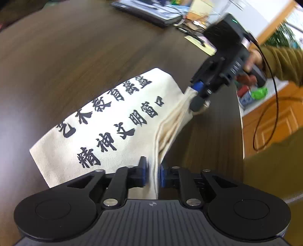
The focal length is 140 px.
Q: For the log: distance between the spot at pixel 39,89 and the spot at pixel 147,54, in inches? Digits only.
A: 10.0
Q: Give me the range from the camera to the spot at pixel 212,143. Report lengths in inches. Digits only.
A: 10.4
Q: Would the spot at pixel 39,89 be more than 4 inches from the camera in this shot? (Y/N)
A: Y
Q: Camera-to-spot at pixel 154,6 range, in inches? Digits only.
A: 18.4
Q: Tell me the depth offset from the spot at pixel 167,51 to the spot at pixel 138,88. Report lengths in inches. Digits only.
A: -4.8
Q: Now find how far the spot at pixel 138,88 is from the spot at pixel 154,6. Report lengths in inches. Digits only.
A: 20.8
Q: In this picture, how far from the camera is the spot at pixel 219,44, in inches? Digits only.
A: 8.2
